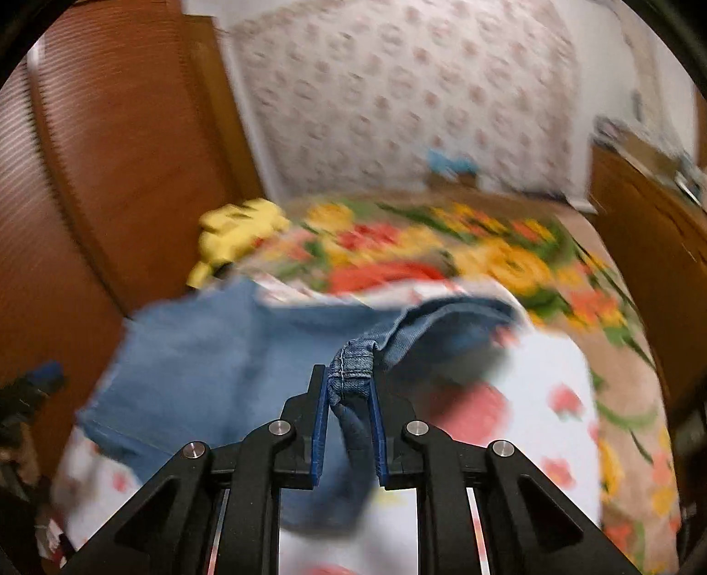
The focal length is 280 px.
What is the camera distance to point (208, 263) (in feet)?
3.134

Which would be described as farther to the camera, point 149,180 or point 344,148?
point 344,148

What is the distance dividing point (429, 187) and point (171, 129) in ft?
4.349

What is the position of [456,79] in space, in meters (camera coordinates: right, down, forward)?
(0.588, -1.188, 1.199)

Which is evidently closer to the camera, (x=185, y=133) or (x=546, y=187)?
(x=185, y=133)

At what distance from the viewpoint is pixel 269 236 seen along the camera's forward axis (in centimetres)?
111.0

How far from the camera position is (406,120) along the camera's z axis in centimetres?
145.6

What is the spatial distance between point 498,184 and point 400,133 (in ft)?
2.238

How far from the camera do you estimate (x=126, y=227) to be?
0.700 meters

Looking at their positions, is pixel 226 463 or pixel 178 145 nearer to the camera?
pixel 226 463

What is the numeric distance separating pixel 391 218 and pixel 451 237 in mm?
271

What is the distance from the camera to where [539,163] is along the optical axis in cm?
130.8

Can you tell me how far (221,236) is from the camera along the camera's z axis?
37.25 inches

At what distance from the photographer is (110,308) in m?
0.658

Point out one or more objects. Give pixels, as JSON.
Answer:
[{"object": "pants", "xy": [203, 356]}]

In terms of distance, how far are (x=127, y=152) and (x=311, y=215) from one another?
0.819 metres

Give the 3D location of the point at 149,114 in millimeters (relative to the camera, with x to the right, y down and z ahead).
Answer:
(-742, -657, 688)

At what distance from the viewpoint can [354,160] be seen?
171.0cm
